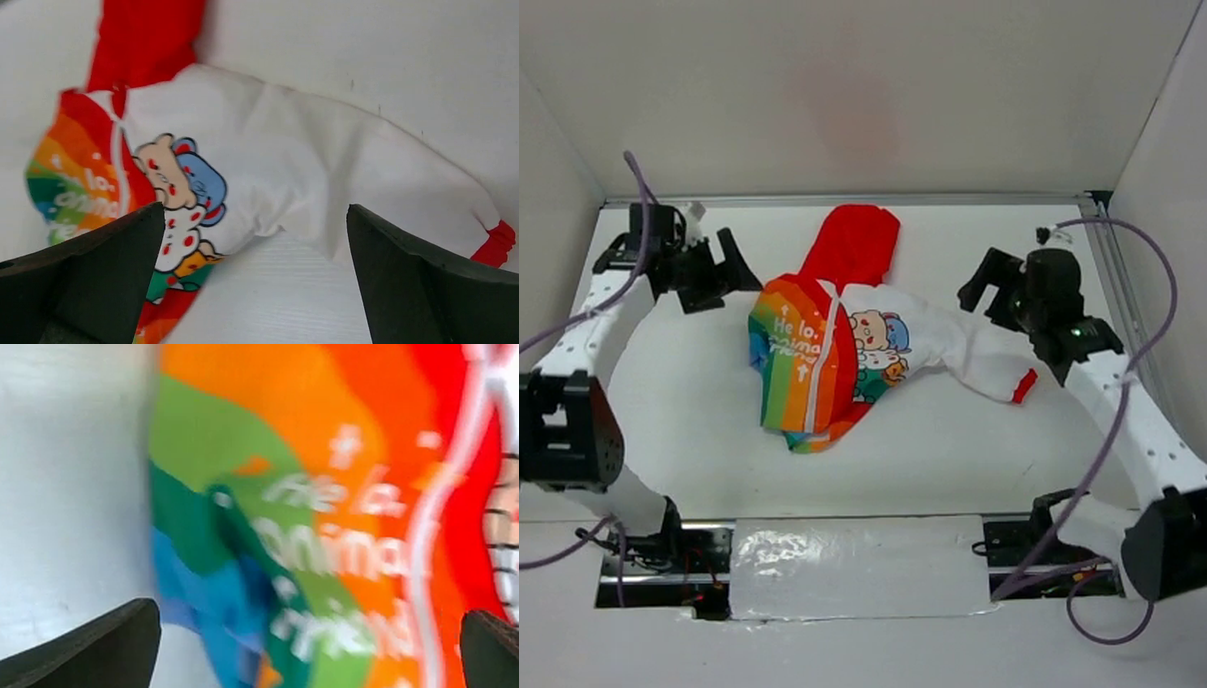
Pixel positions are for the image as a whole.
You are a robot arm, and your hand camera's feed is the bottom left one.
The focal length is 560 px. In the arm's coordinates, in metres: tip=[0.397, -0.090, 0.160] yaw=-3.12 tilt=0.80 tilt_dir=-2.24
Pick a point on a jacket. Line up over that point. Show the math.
Jacket: pixel (330, 492)
Going straight down, the gripper lands at: (169, 524)
Gap right in the picture ≈ 0.070 m
Gap up in the picture ≈ 0.010 m
Picture right, in the arm's axes = (cos(yaw), sin(yaw)) = (cos(-3.12), sin(-3.12)) = (-1.000, -0.022)
Picture up, in the arm's axes = (-sin(yaw), cos(yaw)) = (0.022, -1.000)
Move = gap right × picture right + gap up × picture up = 0.070 × (-1.000, -0.022) + 0.010 × (0.022, -1.000) = (-0.070, -0.012) m
Goal = tip + move = (0.397, -0.090) + (-0.070, -0.012) = (0.327, -0.102) m
Length of the move = √((-0.070)² + (-0.012)²) = 0.071 m
Lined up to begin with (within 0.02 m)? 0.071 ≥ 0.02, so no
